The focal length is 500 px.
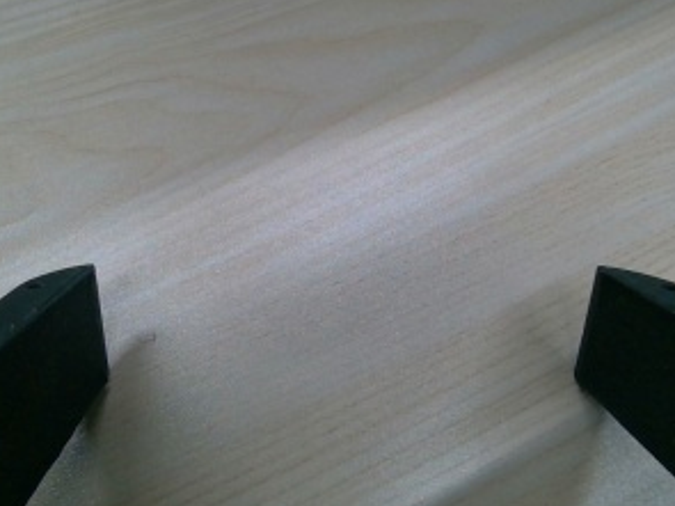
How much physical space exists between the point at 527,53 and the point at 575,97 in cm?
2.1

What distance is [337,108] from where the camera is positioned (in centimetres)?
15.3

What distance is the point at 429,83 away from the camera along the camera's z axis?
161 millimetres

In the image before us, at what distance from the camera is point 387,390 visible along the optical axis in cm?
11.7

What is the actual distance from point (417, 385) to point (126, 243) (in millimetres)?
83

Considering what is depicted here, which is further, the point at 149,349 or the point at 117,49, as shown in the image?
the point at 117,49

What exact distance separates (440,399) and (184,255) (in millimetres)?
72

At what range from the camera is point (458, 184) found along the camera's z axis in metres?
0.145

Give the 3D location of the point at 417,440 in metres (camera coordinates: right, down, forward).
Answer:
(0.018, 0.042, 0.112)

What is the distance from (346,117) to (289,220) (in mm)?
40

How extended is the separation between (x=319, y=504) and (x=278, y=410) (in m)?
0.021

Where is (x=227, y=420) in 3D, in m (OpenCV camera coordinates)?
(-0.025, 0.038, 0.109)

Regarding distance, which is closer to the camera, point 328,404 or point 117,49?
point 328,404

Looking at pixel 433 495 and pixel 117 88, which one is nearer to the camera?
pixel 433 495

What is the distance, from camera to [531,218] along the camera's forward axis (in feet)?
0.466

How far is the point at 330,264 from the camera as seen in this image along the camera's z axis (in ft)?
0.431

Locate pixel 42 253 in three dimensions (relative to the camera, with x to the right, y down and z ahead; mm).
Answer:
(-77, 0, 123)

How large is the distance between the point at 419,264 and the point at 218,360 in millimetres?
57

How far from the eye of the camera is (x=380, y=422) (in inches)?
4.47

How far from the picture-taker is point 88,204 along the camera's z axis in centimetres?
13.3

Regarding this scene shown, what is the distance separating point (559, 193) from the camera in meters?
0.147
